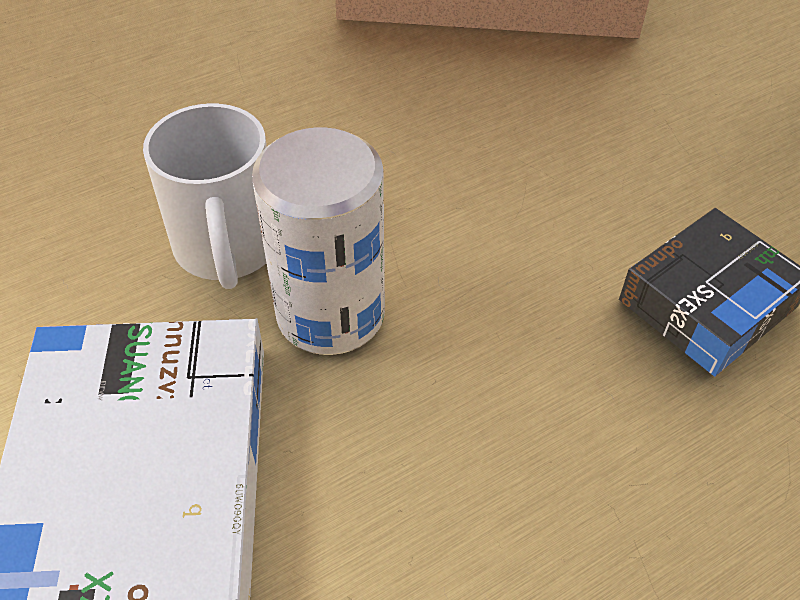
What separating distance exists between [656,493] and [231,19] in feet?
1.678

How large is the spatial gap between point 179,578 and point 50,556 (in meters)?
0.062

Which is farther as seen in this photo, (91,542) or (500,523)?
(500,523)

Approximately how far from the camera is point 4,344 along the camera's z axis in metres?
0.512

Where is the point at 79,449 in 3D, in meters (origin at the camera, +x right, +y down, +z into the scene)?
(-0.160, 0.075, 0.431)

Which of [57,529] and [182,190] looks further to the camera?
[182,190]

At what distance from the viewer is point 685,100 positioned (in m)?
0.659

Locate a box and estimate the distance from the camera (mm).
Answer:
[713,290], 502 mm

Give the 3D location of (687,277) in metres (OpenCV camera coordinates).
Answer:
(0.169, -0.013, 0.508)

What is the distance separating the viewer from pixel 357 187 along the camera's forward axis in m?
0.423

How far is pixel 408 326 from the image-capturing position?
1.713 ft

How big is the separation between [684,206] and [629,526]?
0.243 m

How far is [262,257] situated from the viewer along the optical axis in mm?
546

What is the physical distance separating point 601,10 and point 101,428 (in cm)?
50.1

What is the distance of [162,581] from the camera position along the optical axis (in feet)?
1.276

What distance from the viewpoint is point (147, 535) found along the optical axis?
1.321 ft

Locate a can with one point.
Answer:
(323, 237)

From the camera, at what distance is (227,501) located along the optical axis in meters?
0.414

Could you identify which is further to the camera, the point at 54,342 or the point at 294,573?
the point at 54,342
